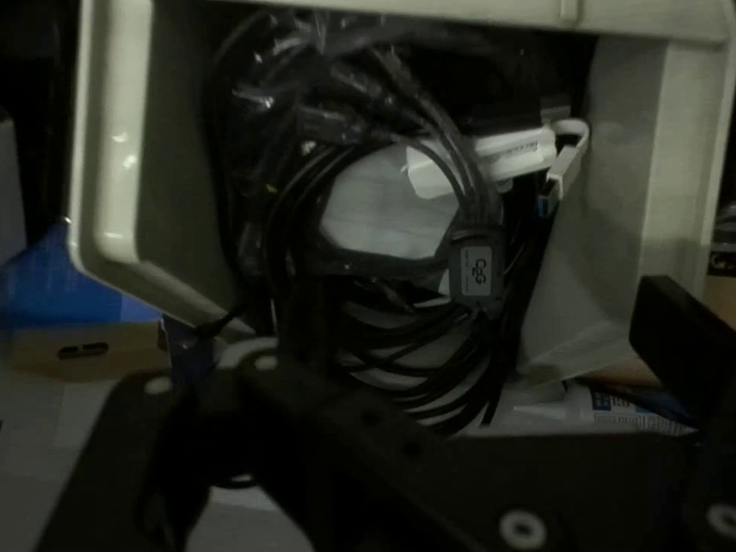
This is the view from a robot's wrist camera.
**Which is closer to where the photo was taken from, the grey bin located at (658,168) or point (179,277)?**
grey bin located at (658,168)

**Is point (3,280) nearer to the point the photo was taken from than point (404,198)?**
no

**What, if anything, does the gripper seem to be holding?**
The gripper doesn't appear to be holding anything.

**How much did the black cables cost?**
Can't tell from the photo.

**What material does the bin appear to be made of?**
The bin appears to be made of plastic.

